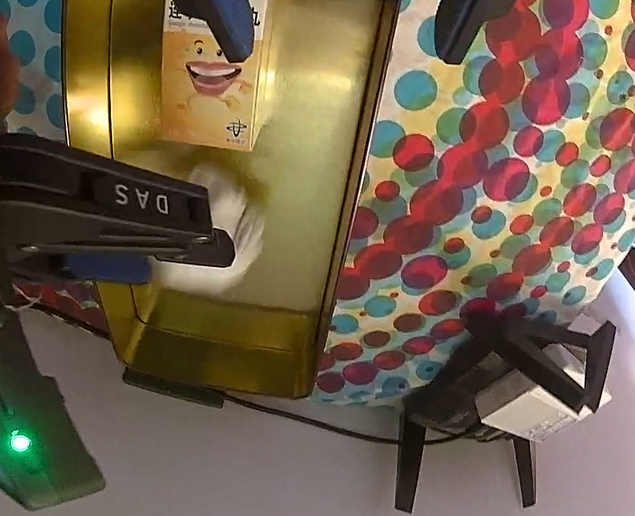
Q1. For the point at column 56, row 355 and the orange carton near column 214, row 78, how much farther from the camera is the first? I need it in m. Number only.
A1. 0.17

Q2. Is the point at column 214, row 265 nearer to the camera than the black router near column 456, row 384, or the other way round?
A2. point at column 214, row 265

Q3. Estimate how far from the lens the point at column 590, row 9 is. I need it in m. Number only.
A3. 0.17

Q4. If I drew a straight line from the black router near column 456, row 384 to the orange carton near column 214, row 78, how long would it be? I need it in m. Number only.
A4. 0.30

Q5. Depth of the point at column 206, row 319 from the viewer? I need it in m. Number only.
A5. 0.33

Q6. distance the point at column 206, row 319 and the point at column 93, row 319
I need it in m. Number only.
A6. 0.13

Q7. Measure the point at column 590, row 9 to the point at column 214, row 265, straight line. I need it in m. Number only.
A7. 0.26

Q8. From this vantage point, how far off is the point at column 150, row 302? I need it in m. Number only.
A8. 0.32

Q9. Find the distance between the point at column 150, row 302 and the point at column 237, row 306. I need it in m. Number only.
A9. 0.07

